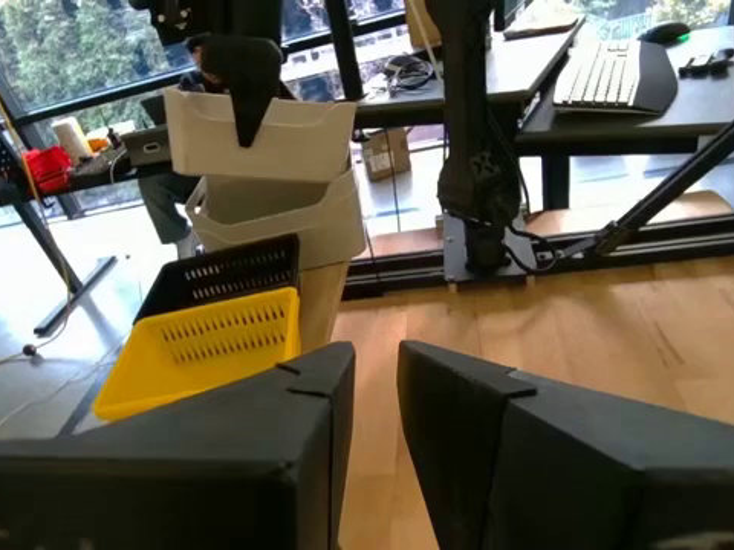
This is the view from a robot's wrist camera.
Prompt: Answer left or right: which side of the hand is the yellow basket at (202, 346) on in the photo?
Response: left

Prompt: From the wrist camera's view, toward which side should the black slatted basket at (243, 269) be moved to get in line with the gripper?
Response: right

